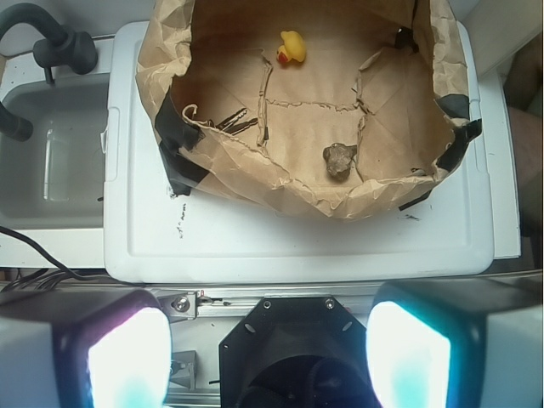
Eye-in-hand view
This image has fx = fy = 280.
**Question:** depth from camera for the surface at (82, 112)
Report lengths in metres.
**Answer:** 0.358 m

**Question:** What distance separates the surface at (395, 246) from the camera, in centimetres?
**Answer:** 28.6 cm

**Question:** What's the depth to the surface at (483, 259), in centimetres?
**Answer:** 28.1 cm

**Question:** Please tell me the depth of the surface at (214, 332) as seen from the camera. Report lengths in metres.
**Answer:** 0.295 m

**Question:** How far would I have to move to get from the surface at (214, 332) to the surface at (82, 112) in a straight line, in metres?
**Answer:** 0.327 m

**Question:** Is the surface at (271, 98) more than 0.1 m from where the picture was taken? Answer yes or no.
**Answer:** yes

